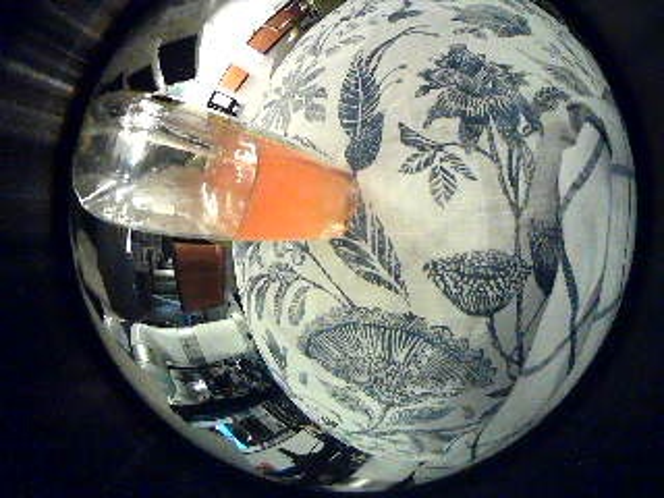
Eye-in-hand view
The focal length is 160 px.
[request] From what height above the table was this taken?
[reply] 0.07 m.
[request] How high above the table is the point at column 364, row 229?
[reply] 0.00 m.
